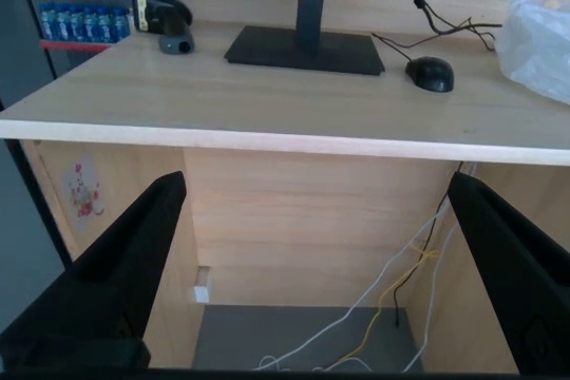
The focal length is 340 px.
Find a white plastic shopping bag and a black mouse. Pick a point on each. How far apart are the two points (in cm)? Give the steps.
White plastic shopping bag: pixel (563, 43), depth ≈ 43.7 cm
Black mouse: pixel (429, 70), depth ≈ 45.5 cm
Difference across the image ≈ 17.0 cm
Depth difference = 45.5 − 43.7 = 1.8 cm
Distance = √(difference across the image² + depth difference²) = √(17.0² + 1.8²) = 17.1 cm
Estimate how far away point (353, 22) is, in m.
0.720
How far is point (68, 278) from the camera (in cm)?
8.0
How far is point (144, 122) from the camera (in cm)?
31.4
